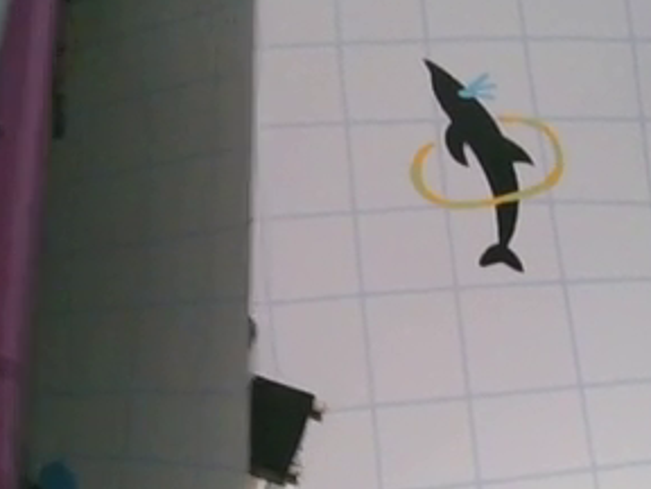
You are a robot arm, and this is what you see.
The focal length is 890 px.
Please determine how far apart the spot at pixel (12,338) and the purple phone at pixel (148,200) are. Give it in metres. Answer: roughly 0.020 metres
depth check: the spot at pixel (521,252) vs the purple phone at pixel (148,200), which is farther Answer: My answer is the spot at pixel (521,252).
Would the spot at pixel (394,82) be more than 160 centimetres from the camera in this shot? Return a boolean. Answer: False
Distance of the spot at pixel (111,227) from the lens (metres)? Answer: About 0.079 metres from the camera.
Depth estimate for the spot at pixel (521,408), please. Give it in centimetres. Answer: 69.8 centimetres, roughly.
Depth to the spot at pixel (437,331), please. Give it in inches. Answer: 27.5 inches.
